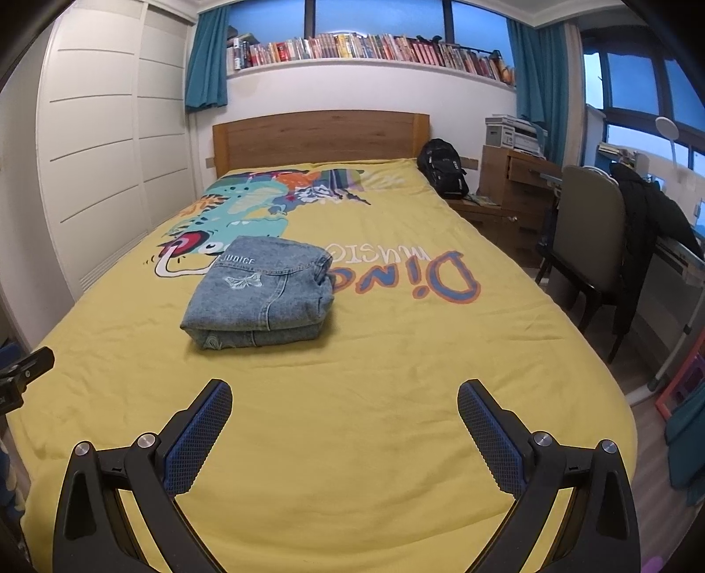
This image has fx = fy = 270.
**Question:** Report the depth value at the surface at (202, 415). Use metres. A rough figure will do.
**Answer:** 0.08

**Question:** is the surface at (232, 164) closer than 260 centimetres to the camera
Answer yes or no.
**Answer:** Yes.

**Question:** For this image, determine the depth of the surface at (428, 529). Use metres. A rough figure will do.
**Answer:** 0.19

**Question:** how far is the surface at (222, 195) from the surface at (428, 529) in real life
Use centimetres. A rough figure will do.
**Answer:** 163

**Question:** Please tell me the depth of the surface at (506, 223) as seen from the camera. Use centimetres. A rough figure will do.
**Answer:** 158

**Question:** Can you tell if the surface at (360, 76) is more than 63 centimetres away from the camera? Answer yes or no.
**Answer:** Yes.

